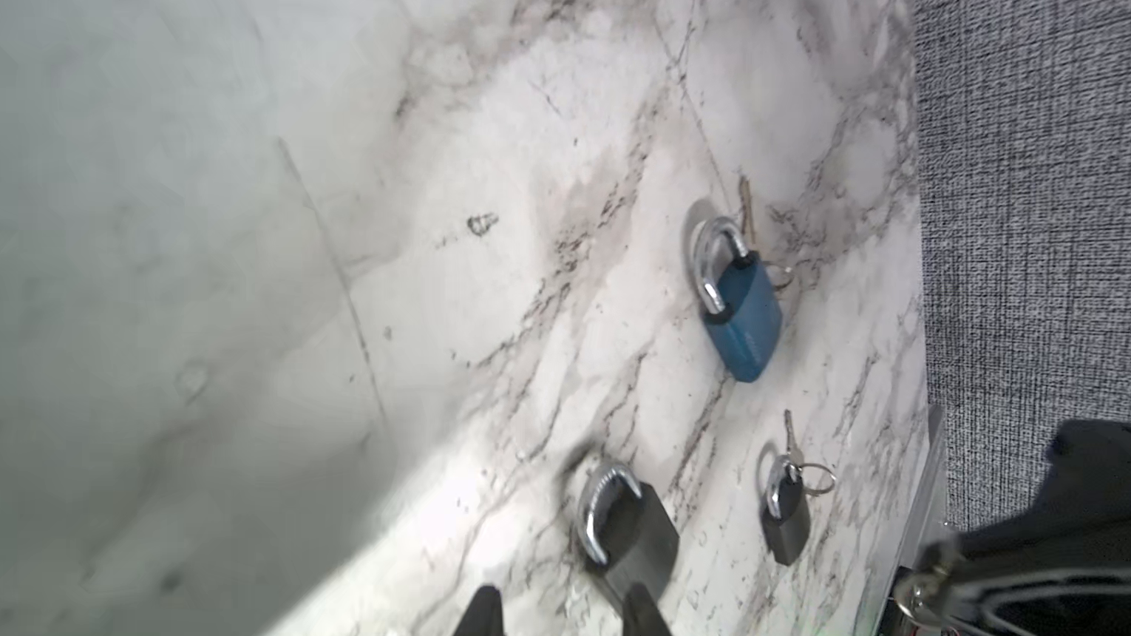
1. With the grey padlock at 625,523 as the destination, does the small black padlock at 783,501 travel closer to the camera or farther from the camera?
closer
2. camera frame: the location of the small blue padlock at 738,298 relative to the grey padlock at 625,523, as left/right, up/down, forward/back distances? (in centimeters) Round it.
5 cm right, 7 cm up, 3 cm forward
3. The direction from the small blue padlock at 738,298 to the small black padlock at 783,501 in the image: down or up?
down
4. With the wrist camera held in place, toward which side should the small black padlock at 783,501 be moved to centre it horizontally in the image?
left
